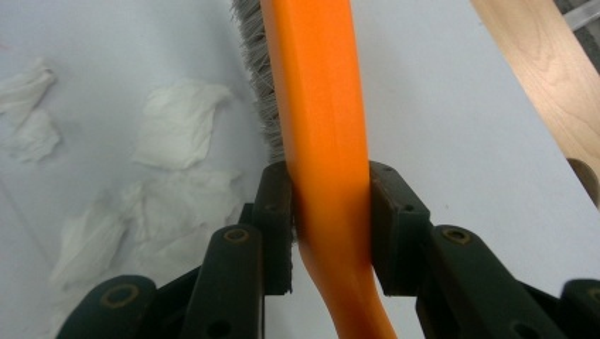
Q: Could you check if the spot at pixel (479, 139) is closer to the camera than 27 centimetres?
A: Yep
Q: Could you check if the brush handle at (326, 141) is closer to the camera than 20 centimetres?
A: Yep
Q: Could you check if the spot at pixel (435, 324) is closer to the camera than 4.1 centimetres?
A: Nope
